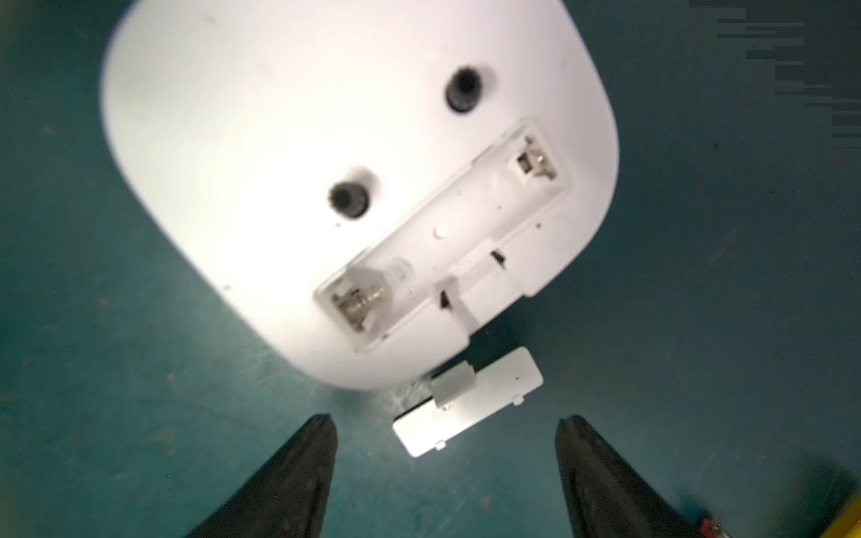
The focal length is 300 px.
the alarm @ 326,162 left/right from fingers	1.1 inches left
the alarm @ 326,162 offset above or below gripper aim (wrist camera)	3.0 inches up
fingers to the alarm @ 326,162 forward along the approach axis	0.5 inches
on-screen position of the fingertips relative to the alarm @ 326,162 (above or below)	below
